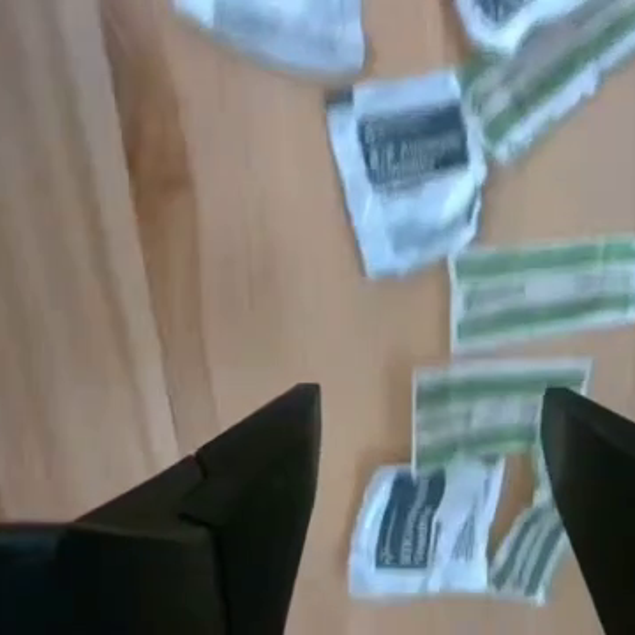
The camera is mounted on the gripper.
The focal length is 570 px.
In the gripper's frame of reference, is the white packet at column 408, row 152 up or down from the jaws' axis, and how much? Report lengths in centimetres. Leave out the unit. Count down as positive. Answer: -4.5
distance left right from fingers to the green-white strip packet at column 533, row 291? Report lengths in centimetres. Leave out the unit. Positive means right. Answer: 4.2
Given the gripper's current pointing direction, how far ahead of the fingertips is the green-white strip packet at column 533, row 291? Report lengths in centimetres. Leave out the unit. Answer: 9.8
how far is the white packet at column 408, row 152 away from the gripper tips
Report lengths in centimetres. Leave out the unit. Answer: 9.3
